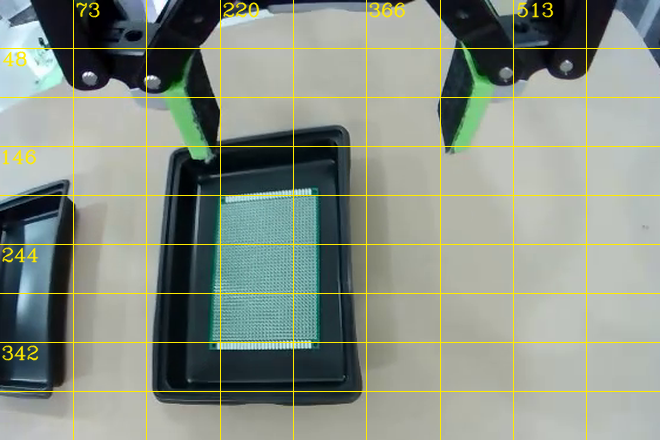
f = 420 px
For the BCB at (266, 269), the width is 8 cm.
